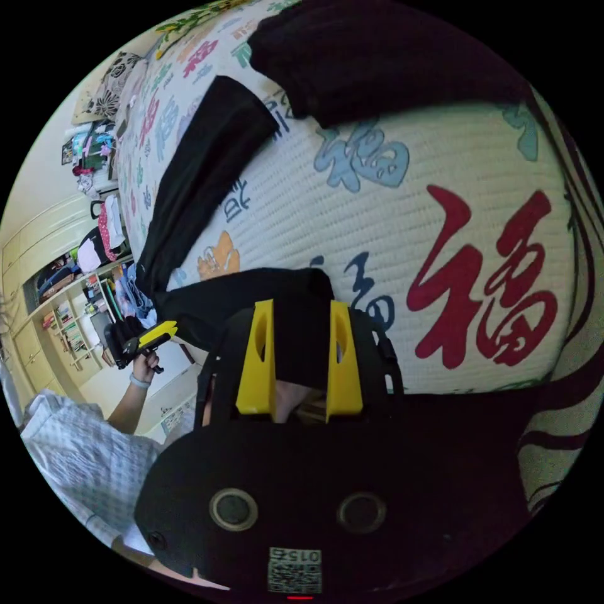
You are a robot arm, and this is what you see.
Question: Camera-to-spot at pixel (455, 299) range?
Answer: Around 12.0 centimetres.

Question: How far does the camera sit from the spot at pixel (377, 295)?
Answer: Around 15.8 centimetres.

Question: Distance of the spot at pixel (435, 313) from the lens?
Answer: Around 13.4 centimetres.

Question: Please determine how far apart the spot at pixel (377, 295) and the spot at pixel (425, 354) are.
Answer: Around 8.1 centimetres.

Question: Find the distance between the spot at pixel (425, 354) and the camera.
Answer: Around 15.3 centimetres.

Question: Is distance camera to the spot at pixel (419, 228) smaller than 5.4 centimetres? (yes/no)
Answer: No.

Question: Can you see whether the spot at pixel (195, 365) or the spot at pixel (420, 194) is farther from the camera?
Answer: The spot at pixel (195, 365).

